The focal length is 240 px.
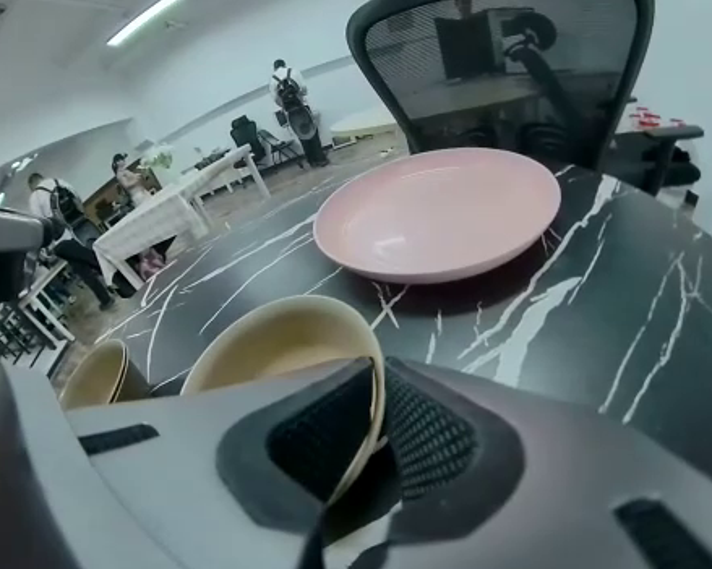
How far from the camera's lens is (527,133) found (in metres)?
0.34

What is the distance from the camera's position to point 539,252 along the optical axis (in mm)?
166

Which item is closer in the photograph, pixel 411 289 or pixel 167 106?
pixel 411 289

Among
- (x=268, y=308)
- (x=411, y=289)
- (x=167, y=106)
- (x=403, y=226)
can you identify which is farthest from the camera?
(x=167, y=106)

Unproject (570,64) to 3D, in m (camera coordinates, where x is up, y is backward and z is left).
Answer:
(0.312, -0.190, -0.313)

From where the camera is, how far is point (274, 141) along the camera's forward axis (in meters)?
3.83

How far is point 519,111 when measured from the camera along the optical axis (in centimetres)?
30.5

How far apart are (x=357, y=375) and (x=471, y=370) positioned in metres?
0.07

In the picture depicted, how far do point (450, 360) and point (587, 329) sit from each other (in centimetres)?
8.8

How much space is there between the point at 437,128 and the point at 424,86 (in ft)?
0.30

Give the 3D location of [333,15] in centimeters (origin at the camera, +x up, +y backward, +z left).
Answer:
(402.0, -240.2, 45.6)

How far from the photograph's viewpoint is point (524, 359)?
0.12 metres

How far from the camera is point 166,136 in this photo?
3.56 m

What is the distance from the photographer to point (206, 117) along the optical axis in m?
3.44

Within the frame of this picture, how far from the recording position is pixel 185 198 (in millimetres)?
1046

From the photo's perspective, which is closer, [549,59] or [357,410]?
[357,410]

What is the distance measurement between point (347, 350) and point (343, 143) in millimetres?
4437

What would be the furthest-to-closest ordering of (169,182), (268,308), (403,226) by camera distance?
(169,182)
(403,226)
(268,308)

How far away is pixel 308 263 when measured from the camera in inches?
10.33

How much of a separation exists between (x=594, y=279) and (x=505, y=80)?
0.36 metres

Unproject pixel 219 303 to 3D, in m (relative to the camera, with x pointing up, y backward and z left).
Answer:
(-0.025, -0.264, 0.153)

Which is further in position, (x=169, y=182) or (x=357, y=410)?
(x=169, y=182)

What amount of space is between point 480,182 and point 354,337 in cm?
22.5
